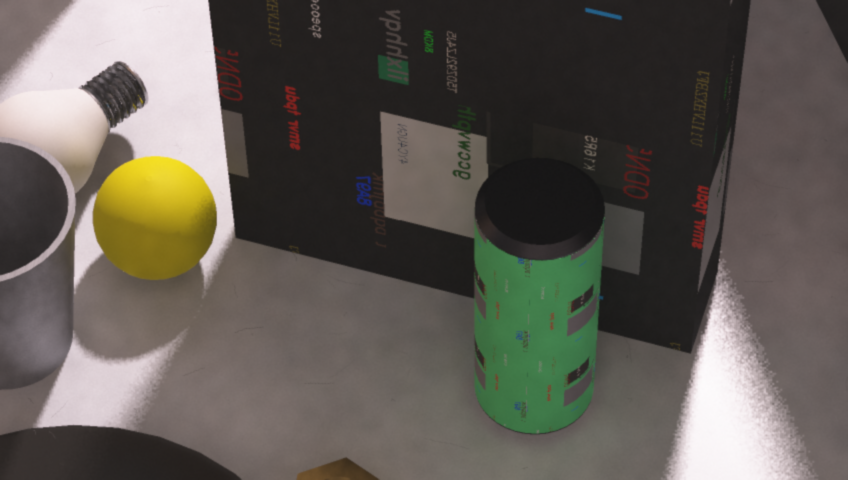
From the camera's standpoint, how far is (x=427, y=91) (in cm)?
109.2

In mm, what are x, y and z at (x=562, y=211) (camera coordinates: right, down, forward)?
(56, -12, 1056)

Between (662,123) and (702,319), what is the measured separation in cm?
15.5

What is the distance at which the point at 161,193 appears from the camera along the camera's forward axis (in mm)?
1166

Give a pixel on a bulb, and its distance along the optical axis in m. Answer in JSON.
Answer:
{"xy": [75, 117], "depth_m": 1.207}

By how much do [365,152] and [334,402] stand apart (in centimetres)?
11.4

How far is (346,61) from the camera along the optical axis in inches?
43.08

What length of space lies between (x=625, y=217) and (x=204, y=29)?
11.33 inches

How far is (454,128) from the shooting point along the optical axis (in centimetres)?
110.5

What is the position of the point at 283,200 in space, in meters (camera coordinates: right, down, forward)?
(-0.064, -0.018, 1.184)

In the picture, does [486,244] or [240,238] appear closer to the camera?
[486,244]

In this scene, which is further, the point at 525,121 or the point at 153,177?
the point at 153,177

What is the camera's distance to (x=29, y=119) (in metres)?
1.196

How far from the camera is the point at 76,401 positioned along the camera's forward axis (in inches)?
45.84

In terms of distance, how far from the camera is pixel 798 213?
1.225 meters

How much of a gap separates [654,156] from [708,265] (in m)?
0.095

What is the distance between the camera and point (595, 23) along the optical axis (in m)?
1.027
